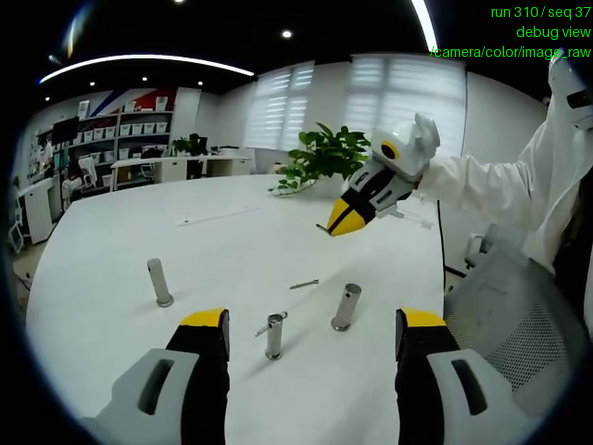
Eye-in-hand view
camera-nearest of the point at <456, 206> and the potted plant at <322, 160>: the point at <456, 206>
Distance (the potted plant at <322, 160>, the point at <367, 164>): 0.597m
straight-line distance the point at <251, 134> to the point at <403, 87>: 2.955m
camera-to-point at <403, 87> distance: 1.816m
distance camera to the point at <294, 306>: 0.255m
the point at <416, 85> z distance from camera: 1.708m
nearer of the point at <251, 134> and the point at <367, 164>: the point at <367, 164>
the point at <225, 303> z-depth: 0.233m
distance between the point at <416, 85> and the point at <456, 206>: 2.514m
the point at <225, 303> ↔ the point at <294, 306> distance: 0.095m
